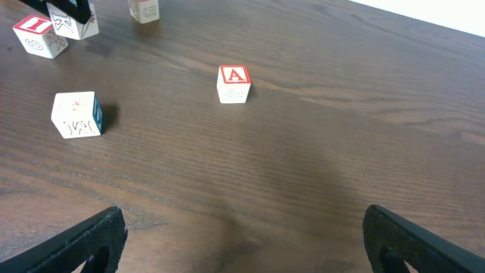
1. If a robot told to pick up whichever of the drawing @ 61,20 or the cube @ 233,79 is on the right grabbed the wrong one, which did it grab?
the drawing
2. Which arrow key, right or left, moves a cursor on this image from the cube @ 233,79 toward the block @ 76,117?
left
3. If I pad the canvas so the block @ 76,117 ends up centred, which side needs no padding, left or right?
right
